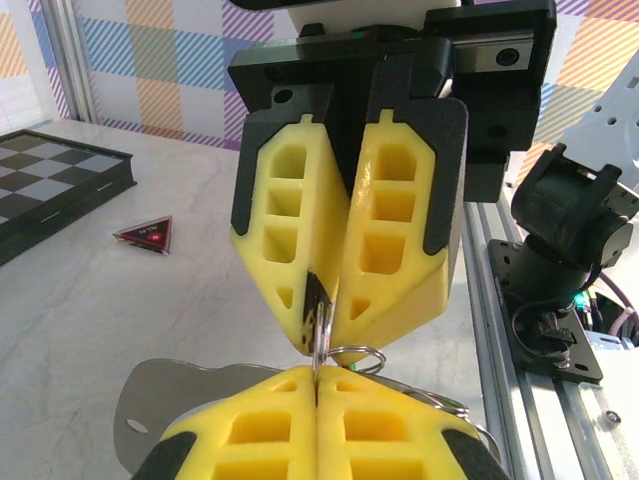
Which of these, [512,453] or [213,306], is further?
[213,306]

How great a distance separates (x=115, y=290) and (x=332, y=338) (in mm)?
325

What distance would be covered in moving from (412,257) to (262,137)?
0.057 meters

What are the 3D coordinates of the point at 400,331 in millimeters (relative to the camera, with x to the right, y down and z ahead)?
(23, 24, 104)

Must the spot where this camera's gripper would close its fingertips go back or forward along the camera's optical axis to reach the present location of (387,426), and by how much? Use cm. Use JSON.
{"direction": "back", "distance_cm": 2.0}

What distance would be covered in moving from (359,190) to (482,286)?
0.370 meters

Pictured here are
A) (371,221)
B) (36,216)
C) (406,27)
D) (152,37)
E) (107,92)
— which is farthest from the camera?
(107,92)

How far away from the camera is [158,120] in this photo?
2.495 feet

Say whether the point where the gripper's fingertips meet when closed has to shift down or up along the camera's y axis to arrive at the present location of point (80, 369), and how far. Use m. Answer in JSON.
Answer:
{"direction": "down", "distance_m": 0.061}

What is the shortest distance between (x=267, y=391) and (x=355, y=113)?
9.1cm

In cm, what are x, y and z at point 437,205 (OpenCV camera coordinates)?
(3.0, -0.9, 9.4)

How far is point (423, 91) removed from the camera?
0.334ft

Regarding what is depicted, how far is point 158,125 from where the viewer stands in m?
0.766

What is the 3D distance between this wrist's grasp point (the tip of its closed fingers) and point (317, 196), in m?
0.050

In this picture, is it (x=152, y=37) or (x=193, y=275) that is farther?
(x=152, y=37)

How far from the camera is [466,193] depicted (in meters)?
0.150

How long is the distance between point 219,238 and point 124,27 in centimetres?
49.2

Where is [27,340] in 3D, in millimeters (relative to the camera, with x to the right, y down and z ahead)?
(-227, 78, 307)

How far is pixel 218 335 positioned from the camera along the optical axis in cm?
33.1

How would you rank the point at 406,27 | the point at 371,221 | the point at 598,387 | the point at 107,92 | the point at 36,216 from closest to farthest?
the point at 371,221
the point at 406,27
the point at 598,387
the point at 36,216
the point at 107,92

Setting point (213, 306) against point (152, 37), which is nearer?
point (213, 306)

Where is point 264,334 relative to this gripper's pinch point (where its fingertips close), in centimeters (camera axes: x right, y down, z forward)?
(-4.4, 4.5, 24.5)

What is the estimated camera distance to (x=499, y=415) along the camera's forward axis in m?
0.299

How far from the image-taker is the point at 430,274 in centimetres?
9.2

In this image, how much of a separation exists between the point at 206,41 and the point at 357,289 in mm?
692

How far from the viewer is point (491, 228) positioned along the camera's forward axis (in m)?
0.528

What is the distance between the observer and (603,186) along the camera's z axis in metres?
0.295
